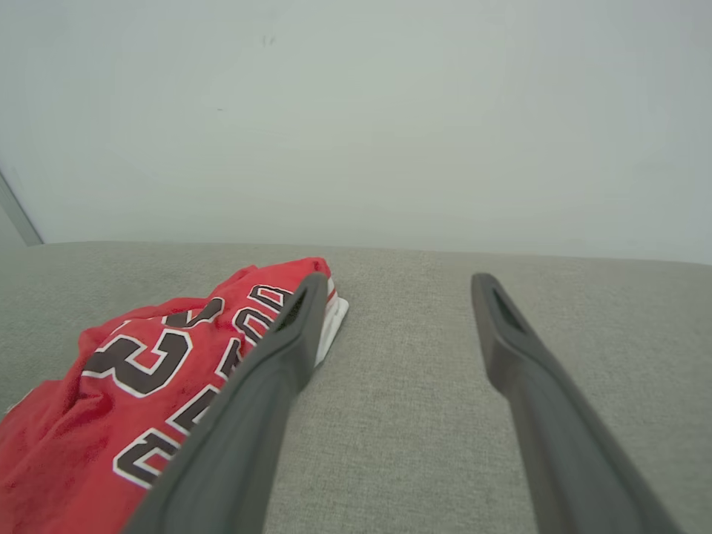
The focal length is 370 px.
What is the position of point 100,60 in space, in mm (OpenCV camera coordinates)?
(-409, -332, 602)

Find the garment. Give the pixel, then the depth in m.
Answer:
(136, 386), 0.208 m

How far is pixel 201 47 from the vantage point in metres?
0.552

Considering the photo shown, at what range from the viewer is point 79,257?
1.781 ft

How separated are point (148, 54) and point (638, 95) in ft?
2.348

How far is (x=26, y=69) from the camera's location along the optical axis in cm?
64.3

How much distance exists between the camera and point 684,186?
0.472 meters

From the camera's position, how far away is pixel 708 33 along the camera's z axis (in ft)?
1.248

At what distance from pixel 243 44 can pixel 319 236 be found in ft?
1.032

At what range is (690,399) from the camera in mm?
228

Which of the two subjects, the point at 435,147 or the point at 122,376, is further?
the point at 435,147

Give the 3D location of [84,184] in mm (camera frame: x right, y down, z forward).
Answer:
(-530, -162, 747)

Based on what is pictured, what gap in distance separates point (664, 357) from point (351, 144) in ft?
1.558

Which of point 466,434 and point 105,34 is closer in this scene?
point 466,434

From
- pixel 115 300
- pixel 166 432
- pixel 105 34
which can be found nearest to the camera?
pixel 166 432

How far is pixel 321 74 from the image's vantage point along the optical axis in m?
0.526

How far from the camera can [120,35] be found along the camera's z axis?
57.4 cm

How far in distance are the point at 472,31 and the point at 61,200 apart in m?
0.843
